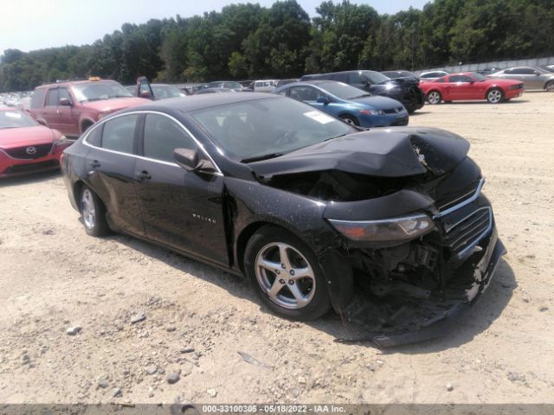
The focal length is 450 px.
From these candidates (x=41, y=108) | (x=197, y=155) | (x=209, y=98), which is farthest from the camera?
(x=41, y=108)

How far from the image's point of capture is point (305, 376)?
9.05 ft

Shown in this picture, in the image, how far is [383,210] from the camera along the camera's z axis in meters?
2.81

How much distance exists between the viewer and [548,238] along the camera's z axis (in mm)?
4363

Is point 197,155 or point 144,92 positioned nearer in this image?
point 197,155

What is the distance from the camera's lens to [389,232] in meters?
2.78

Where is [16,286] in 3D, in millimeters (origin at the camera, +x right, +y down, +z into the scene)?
(-2488, 755, 4289)

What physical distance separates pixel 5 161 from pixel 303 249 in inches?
310

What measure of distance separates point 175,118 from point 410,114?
559 inches

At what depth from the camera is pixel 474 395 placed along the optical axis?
2479 millimetres

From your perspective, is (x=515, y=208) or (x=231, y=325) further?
(x=515, y=208)

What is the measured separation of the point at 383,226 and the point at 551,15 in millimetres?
66233

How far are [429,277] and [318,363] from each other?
92 centimetres

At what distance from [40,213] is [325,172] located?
208 inches

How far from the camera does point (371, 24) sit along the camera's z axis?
6762cm

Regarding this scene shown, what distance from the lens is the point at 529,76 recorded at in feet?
76.6

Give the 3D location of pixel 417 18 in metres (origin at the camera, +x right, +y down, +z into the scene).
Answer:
(22.08, -29.69, 70.62)

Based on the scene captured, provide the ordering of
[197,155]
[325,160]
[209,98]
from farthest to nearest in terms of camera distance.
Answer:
[209,98] → [197,155] → [325,160]

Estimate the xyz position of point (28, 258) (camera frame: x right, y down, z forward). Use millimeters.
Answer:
(-2746, 559, 4965)

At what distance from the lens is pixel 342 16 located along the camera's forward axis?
68.9 meters

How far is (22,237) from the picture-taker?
5645mm

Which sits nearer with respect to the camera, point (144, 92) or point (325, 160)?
point (325, 160)

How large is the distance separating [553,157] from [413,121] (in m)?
7.32
